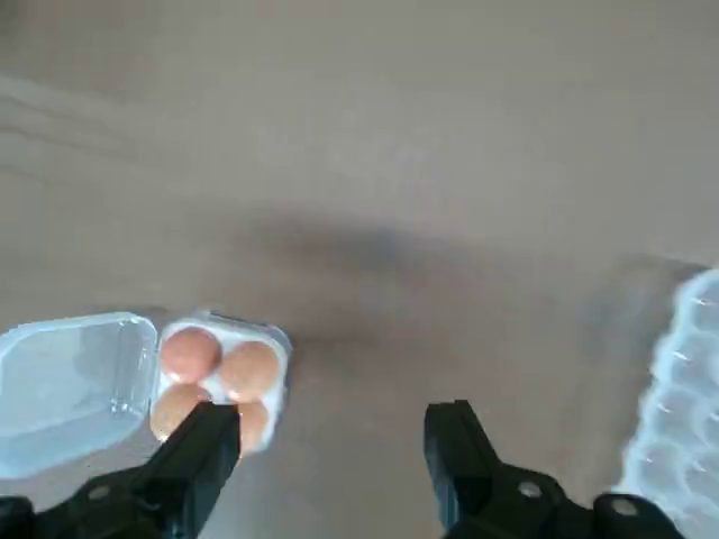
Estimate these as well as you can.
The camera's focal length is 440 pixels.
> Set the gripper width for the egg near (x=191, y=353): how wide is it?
4.2 centimeters
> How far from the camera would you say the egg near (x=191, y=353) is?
32.1 centimeters
